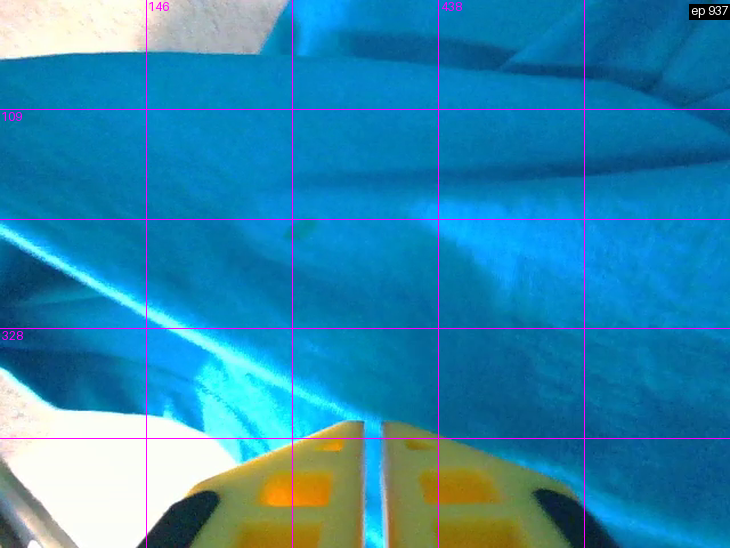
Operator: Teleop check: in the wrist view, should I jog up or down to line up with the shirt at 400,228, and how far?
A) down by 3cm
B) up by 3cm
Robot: B
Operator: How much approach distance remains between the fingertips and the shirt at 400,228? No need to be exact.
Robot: 4cm
